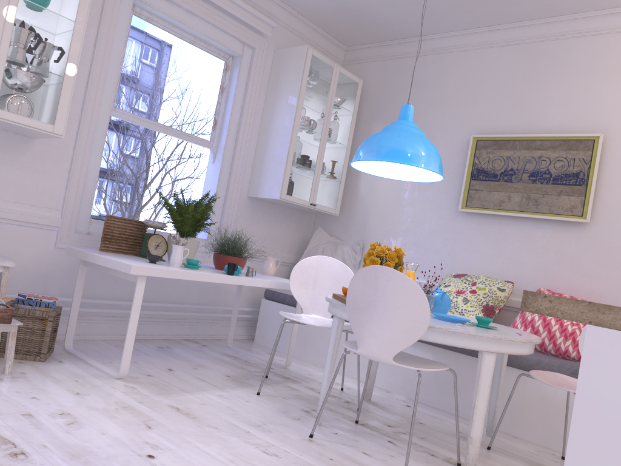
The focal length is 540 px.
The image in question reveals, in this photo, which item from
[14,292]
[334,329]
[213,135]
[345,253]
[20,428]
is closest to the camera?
[20,428]

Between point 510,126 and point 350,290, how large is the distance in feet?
8.14

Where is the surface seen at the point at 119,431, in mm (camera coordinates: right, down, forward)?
(-765, 797, 2158)

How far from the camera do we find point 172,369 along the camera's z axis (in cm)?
327

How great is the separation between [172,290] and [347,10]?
2747 mm

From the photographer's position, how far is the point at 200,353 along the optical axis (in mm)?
3847

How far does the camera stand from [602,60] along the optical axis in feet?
12.7

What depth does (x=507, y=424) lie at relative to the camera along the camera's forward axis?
3207 mm

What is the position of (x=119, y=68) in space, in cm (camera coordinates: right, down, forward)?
(-132, -113, 371)

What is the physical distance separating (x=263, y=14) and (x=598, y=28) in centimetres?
255

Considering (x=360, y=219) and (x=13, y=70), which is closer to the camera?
(x=13, y=70)

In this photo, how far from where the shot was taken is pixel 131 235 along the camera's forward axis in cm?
353

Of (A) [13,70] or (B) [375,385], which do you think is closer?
(A) [13,70]

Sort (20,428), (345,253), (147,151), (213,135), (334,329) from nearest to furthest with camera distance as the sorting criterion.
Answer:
(20,428) → (334,329) → (213,135) → (345,253) → (147,151)

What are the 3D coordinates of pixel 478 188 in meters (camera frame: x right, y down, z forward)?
(1.33, -0.35, 4.26)

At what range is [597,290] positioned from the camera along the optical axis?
3676 millimetres

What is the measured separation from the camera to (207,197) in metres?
3.58

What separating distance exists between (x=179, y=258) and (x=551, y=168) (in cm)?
271

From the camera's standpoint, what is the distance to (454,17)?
4.36 meters

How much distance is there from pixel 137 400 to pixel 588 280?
3.01 metres

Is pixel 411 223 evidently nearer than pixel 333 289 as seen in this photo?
No

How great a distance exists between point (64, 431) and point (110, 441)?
18 centimetres

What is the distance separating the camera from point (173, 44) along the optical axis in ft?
13.6
